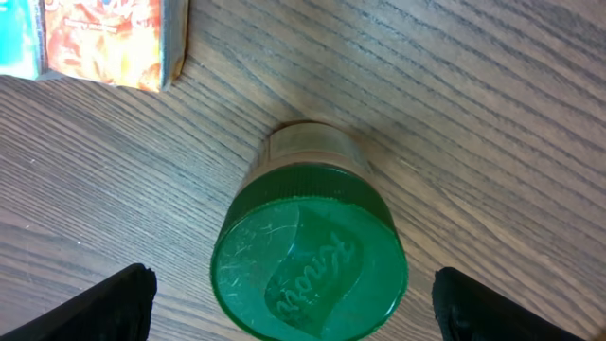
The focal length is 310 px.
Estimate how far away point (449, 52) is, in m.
0.150
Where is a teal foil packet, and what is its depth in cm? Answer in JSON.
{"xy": [22, 33], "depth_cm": 12.4}
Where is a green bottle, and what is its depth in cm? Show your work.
Position in the image: (310, 268)
Edge pixels: (221, 232), (395, 232)
Span in the image = 395 - 221 = 174 px
Physical span: about 5.3 cm
Depth = focal length * physical span / span in the image = 310 * 5.3 / 174 = 9.4 cm
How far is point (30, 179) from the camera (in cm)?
18.6
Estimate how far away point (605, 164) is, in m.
0.169
